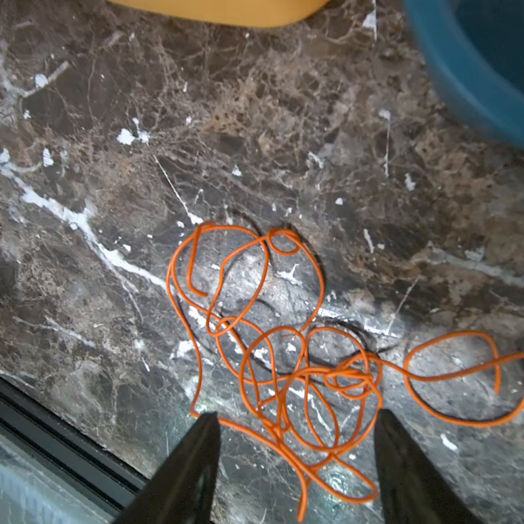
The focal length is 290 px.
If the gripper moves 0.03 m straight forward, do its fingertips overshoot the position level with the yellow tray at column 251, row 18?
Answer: No.
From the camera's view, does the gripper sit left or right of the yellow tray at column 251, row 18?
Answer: Right.
